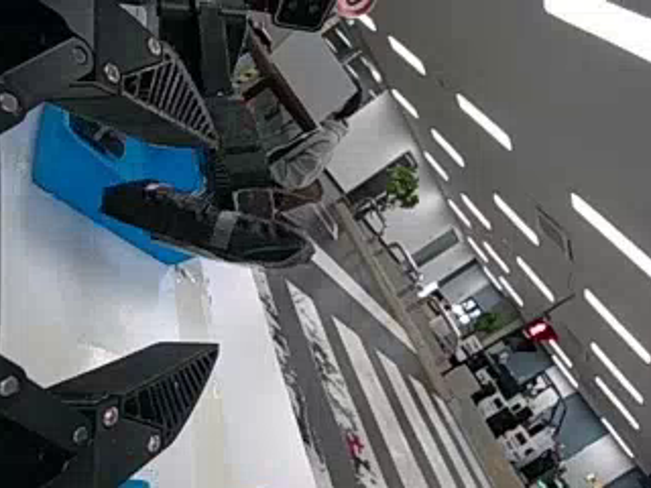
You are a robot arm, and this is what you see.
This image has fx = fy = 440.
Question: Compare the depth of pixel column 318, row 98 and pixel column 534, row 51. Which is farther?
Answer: pixel column 534, row 51

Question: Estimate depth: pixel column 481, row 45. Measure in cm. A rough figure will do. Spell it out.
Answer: four hundred seventeen centimetres

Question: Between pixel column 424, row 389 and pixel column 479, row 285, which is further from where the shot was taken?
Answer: pixel column 479, row 285

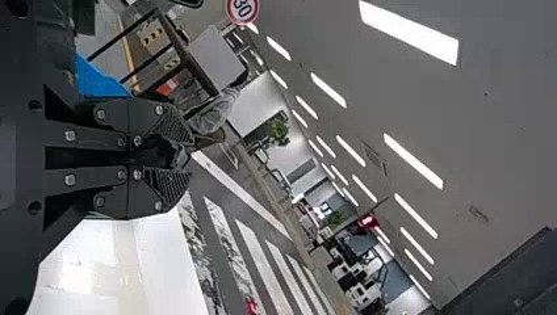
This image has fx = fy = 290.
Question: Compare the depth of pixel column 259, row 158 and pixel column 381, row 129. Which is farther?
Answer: pixel column 259, row 158

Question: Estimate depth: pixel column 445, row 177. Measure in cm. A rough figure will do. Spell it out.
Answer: three hundred ninety-four centimetres

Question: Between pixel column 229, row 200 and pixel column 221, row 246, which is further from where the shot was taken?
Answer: pixel column 229, row 200

